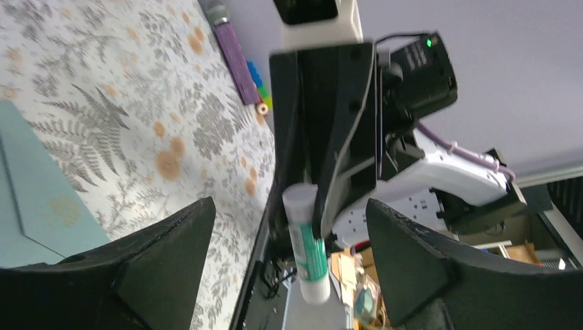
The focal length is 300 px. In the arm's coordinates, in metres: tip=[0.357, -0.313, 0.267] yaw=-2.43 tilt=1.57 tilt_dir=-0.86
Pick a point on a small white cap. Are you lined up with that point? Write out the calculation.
Small white cap: at (298, 196)
Where the gripper would land if lowered straight down: (16, 283)
Gap right in the picture ≈ 0.008 m
Gap up in the picture ≈ 0.009 m
Picture right, in the arm's axes = (cos(yaw), sin(yaw)) = (cos(-2.43), sin(-2.43)) = (-0.757, -0.653)
Picture up, in the arm's axes = (-sin(yaw), cos(yaw)) = (0.653, -0.757)
Move = gap right × picture right + gap up × picture up = 0.008 × (-0.757, -0.653) + 0.009 × (0.653, -0.757) = (0.000, -0.012) m
Target = tip + move = (0.357, -0.313) + (0.000, -0.012) = (0.357, -0.325) m
Length of the move = √(0.000² + (-0.012)²) = 0.012 m
Lined up (within 0.02 m)? 0.012 < 0.02, so yes
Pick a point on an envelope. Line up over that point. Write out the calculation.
Envelope: at (51, 229)
Where the gripper would land if lowered straight down: (16, 283)
Gap right in the picture ≈ 0.001 m
Gap up in the picture ≈ 0.048 m
Picture right, in the arm's axes = (cos(yaw), sin(yaw)) = (cos(-2.43), sin(-2.43)) = (-0.757, -0.653)
Picture up, in the arm's axes = (-sin(yaw), cos(yaw)) = (0.653, -0.757)
Move = gap right × picture right + gap up × picture up = 0.001 × (-0.757, -0.653) + 0.048 × (0.653, -0.757) = (0.031, -0.037) m
Target = tip + move = (0.357, -0.313) + (0.031, -0.037) = (0.388, -0.350) m
Length of the move = √(0.031² + (-0.037)²) = 0.048 m
Lined up before the move (within 0.02 m)? 0.048 ≥ 0.02, so no
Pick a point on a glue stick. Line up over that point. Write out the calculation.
Glue stick: at (309, 247)
Where the gripper would land if lowered straight down: (16, 283)
Gap right in the picture ≈ 0.033 m
Gap up in the picture ≈ -0.008 m, ignoring height (the point only appears above the landing spot because of the viewpoint)
Picture right, in the arm's axes = (cos(yaw), sin(yaw)) = (cos(-2.43), sin(-2.43)) = (-0.757, -0.653)
Picture up, in the arm's axes = (-sin(yaw), cos(yaw)) = (0.653, -0.757)
Move = gap right × picture right + gap up × picture up = 0.033 × (-0.757, -0.653) + (-0.008) × (0.653, -0.757) = (-0.030, -0.015) m
Target = tip + move = (0.357, -0.313) + (-0.030, -0.015) = (0.327, -0.328) m
Length of the move = √((-0.030)² + (-0.015)²) = 0.034 m
Lined up before the move (within 0.02 m)? 0.034 ≥ 0.02, so no
